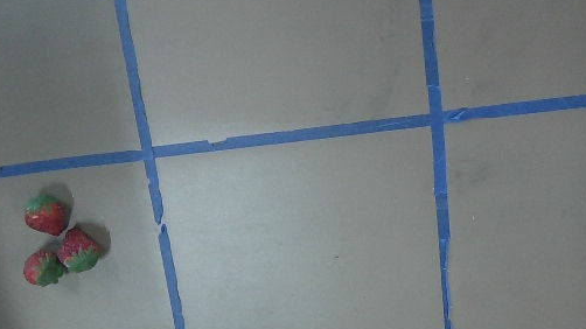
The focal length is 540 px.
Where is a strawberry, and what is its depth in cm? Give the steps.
Location: (46, 215)
Edges: (40, 231), (52, 197)
Size in the image = √((52 - 40)² + (231 - 197)²) = 36 px
Real size ≈ 3.1 cm
Distance = focal length × real size / size in the image = 540 × 3.1 / 36 = 46.5 cm
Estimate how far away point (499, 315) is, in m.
0.468
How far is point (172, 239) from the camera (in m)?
0.480
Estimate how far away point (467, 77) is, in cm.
42.6
